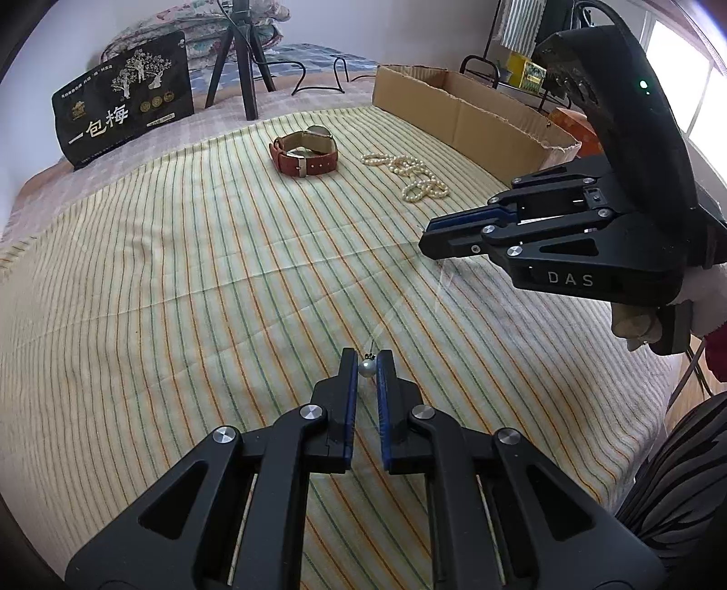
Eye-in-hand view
| depth difference (the striped bedspread at column 190, row 271 farther than pixel column 320, row 475) | 5 centimeters |
| distance from camera to pixel column 566, row 439 | 11 centimeters |
| nearest pick (pixel column 157, row 267, pixel column 363, row 46) | pixel column 157, row 267 |
| more remote of pixel column 303, row 383 and pixel column 329, row 417 | pixel column 303, row 383 |
